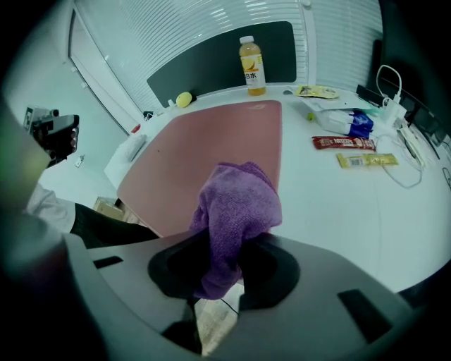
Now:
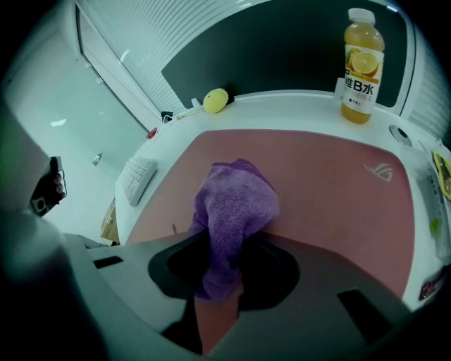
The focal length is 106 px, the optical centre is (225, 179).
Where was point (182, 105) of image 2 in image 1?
[161, 105]
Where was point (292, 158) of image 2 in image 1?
[212, 114]
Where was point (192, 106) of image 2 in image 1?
[168, 105]
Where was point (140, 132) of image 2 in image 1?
[119, 132]
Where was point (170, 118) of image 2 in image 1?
[151, 115]
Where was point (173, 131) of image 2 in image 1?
[154, 122]
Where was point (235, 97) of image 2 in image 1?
[197, 97]
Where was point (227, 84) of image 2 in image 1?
[191, 89]
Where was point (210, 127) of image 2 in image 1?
[180, 114]
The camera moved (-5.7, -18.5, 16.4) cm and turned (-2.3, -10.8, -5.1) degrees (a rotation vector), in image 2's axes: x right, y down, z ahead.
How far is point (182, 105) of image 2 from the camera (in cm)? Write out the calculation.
Match in image 1: (161, 105)
Lens distortion: too large to triangulate
Depth by eye ≈ 48.1 cm
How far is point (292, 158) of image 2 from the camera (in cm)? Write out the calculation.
Match in image 1: (212, 114)
Lens distortion: too large to triangulate
Depth by eye ≈ 12.9 cm
